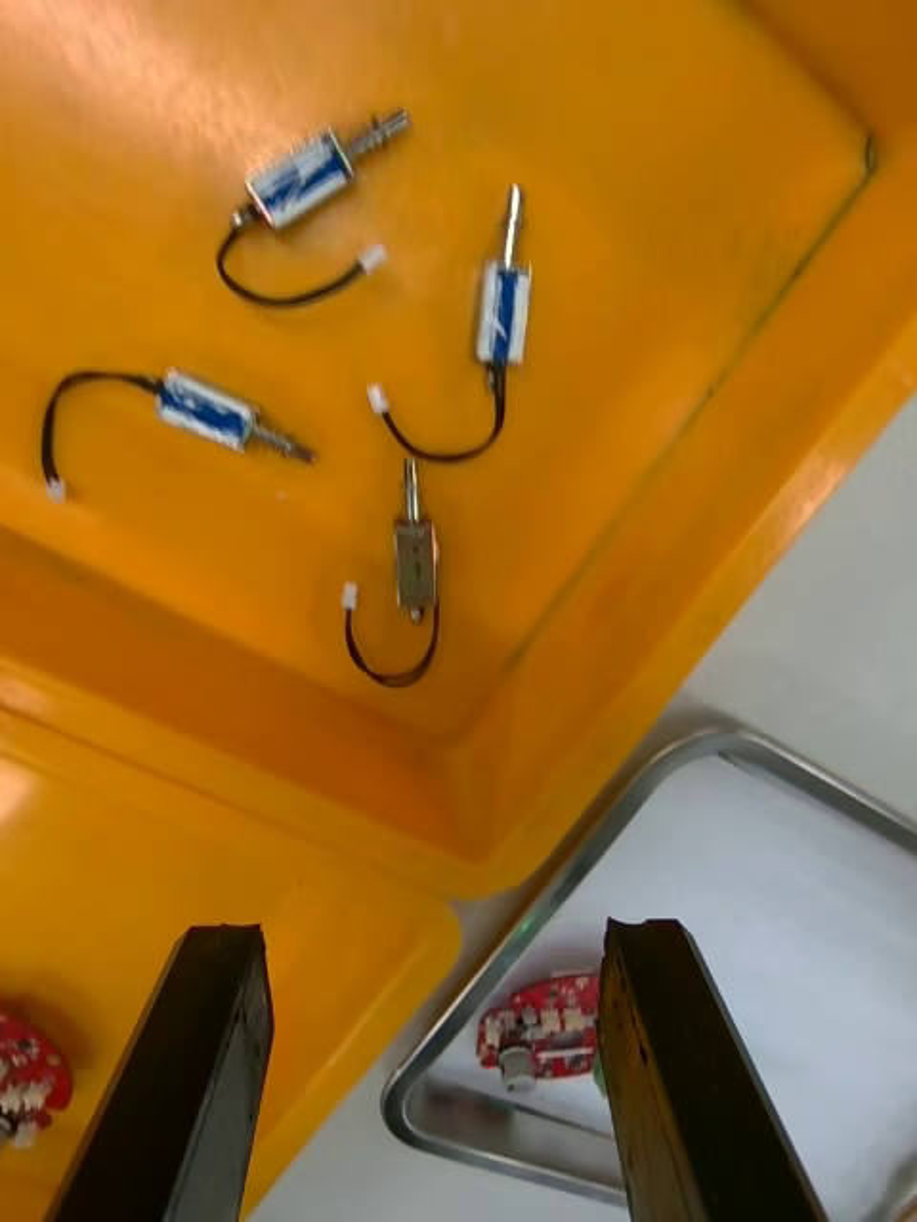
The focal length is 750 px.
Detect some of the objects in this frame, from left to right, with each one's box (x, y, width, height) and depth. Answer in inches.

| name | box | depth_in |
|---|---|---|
| small metal solenoid | [40, 369, 275, 131] | 9.3 |
| small metal solenoid | [216, 109, 195, 198] | 8.6 |
| small metal solenoid | [342, 458, 97, 229] | 10.3 |
| silver metal tray | [382, 727, 535, 495] | 14.4 |
| small metal solenoid | [476, 183, 55, 186] | 9.3 |
| red circuit board | [478, 972, 120, 107] | 13.8 |

